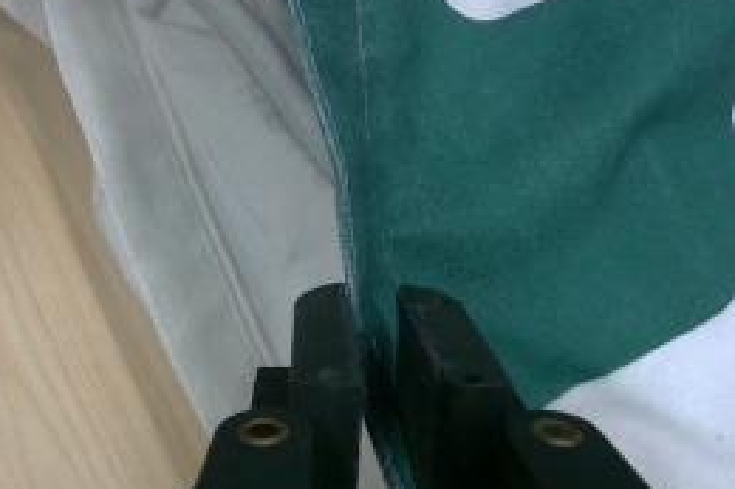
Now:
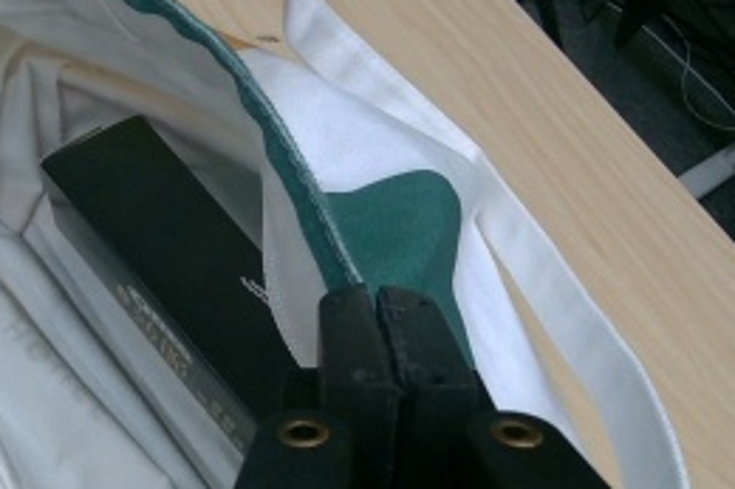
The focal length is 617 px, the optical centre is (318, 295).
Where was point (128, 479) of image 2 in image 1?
hidden
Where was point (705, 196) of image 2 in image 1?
out of view
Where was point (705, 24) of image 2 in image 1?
out of view
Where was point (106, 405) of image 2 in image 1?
hidden
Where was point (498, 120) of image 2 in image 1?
out of view
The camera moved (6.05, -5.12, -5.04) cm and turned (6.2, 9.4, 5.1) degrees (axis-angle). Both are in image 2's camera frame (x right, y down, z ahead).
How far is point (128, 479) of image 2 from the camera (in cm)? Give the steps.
Match in image 1: hidden, so can't triangulate
Depth ≈ 23.5 cm
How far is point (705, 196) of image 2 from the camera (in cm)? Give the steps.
Match in image 1: out of view, so can't triangulate
Depth ≈ 148.0 cm
